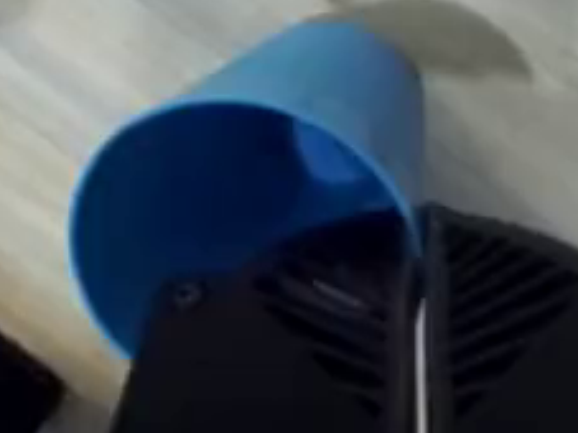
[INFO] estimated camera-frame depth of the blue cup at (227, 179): 23.4 centimeters
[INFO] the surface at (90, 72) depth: 31.8 centimeters
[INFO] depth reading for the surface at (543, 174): 27.7 centimeters
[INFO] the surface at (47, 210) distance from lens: 35.1 centimeters
